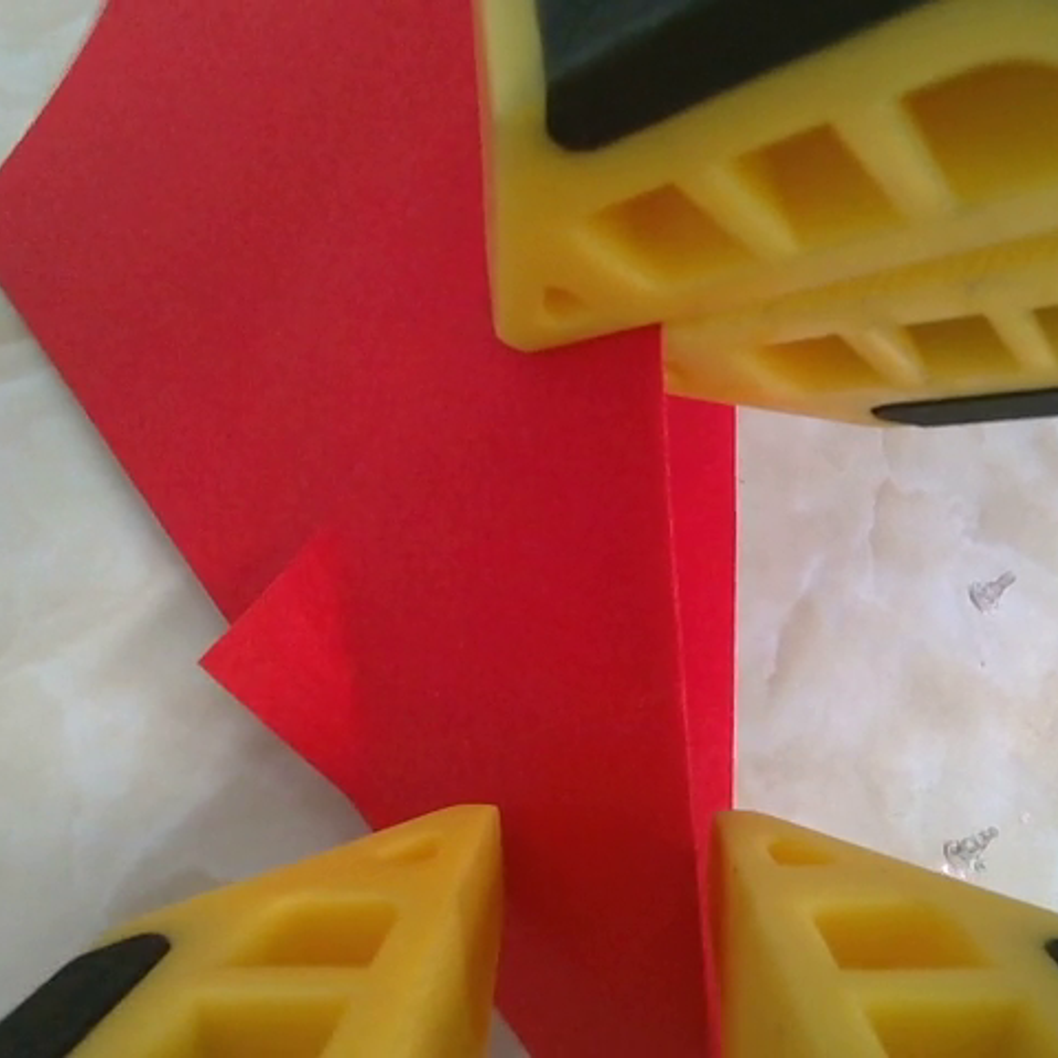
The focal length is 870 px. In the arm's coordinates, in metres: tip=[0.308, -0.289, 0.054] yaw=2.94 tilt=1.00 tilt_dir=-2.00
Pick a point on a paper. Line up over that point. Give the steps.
Paper: at (417, 441)
Where the gripper would land: (608, 853)
Gap right in the image: about -0.026 m
Gap up in the image: about 0.044 m
Image right, in the arm's axes = (cos(yaw), sin(yaw)) = (cos(2.94), sin(2.94)) = (-0.980, 0.200)
Image up, in the arm's axes = (-sin(yaw), cos(yaw)) = (-0.200, -0.980)
Move = gap right * image right + gap up * image up = -0.026 * (-0.980, 0.200) + 0.044 * (-0.200, -0.980) = (0.017, -0.048) m
Target = tip + move = (0.308, -0.289) + (0.017, -0.048) = (0.325, -0.337) m
Distance to move = sqrt(0.017^2 + (-0.048)^2) = 0.051 m
Lined up to begin with (within 0.02 m)? 0.051 >= 0.02, so no
